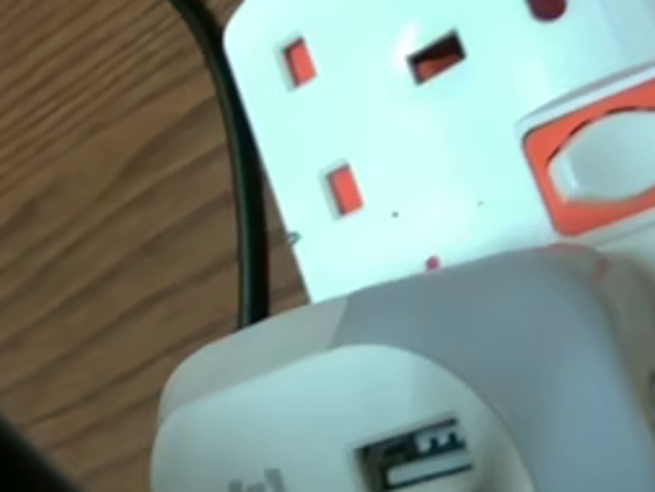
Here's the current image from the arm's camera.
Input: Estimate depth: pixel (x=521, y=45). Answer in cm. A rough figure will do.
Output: 11 centimetres
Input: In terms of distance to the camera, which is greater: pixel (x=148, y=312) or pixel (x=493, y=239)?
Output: Pixel (x=148, y=312)
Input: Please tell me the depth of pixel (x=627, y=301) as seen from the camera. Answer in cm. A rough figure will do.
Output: 9 centimetres
